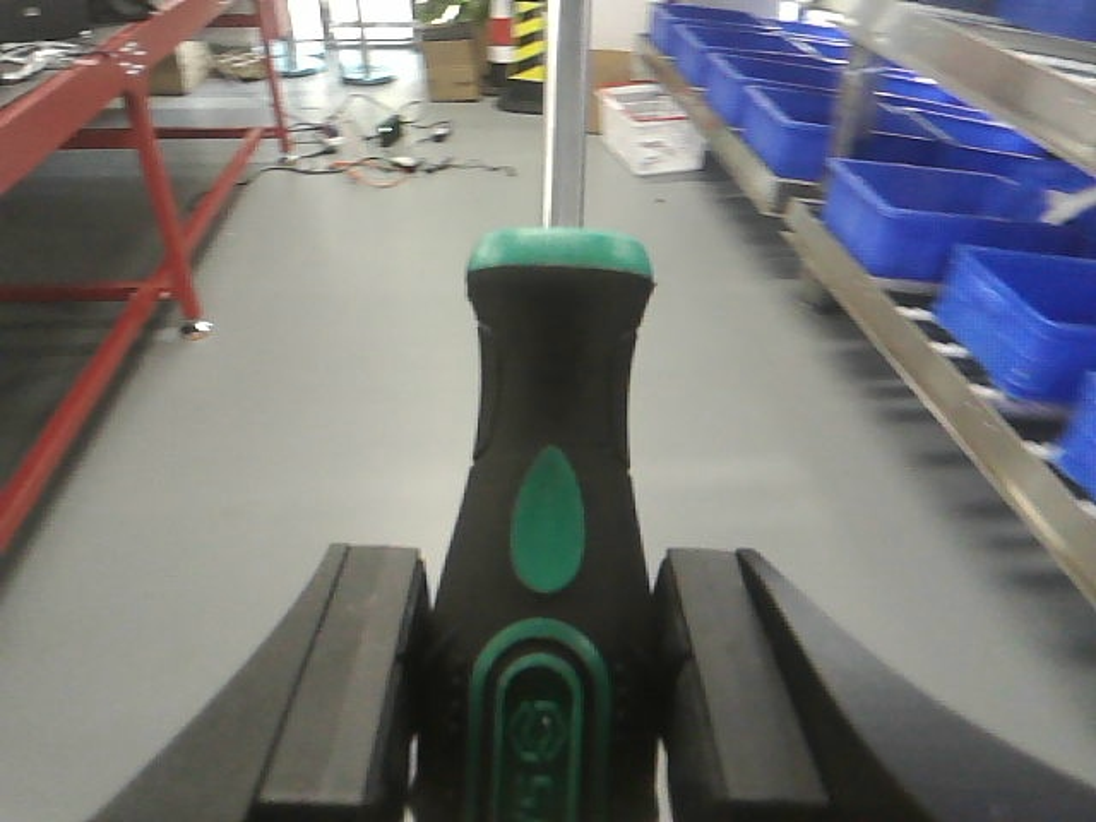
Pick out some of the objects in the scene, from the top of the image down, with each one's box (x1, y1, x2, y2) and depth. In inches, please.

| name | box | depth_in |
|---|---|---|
| red metal frame | [0, 0, 289, 553] | 62.3 |
| metal rack | [637, 0, 1096, 605] | 50.1 |
| blue plastic bin | [673, 26, 807, 86] | 122.6 |
| blue plastic bin | [706, 55, 841, 127] | 105.9 |
| white box | [598, 82, 706, 176] | 127.5 |
| blue plastic bin | [743, 87, 932, 182] | 89.9 |
| blue plastic bin | [824, 159, 1082, 283] | 70.7 |
| blue plastic bin | [935, 247, 1096, 404] | 58.0 |
| blue plastic bin | [1055, 372, 1096, 498] | 52.1 |

